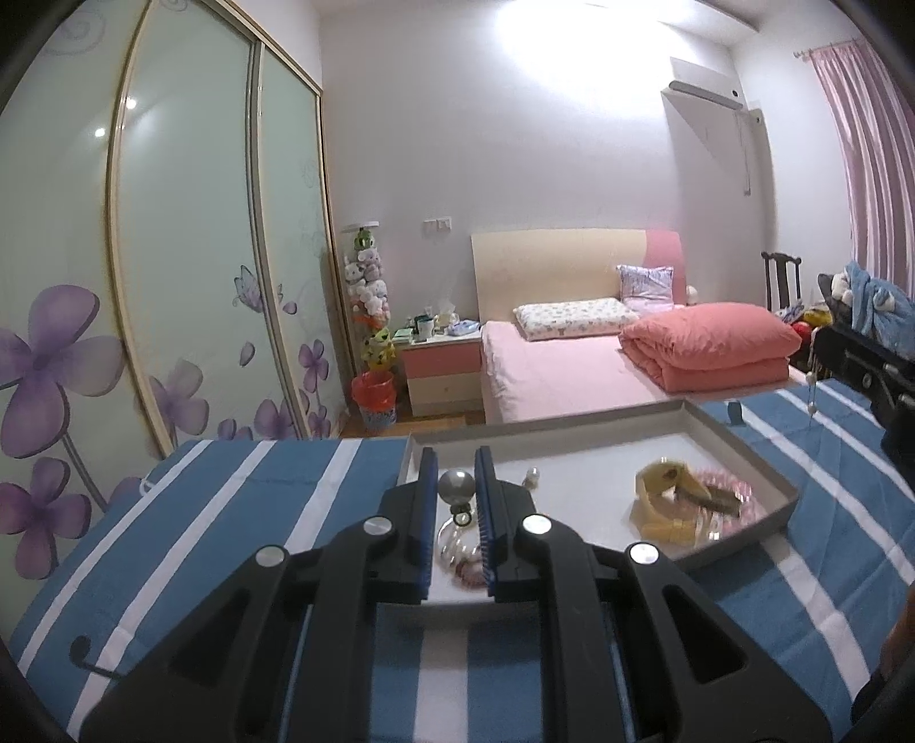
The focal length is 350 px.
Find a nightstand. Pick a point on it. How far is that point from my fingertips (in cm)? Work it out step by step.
Where the fingertips would meet: pixel (456, 464), depth: about 13.1 cm
Nightstand: pixel (443, 364), depth: about 192.9 cm
Forward = object depth - fingertip depth = 192.9 - 13.1 = 179.8 cm
Right of the fingertips: about -7.6 cm
Down from the fingertips: about -7.9 cm
Distance = sqrt(forward^2 + right^2 + down^2) = sqrt(179.8^2 + (-7.6)^2 + (-7.9)^2) = 180.1 cm
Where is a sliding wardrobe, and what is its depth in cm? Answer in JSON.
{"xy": [170, 305], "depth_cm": 75.0}
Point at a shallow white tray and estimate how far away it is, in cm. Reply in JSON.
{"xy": [589, 458], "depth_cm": 32.8}
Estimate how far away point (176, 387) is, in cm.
76.7
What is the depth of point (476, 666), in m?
0.148
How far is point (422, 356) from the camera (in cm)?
192.1
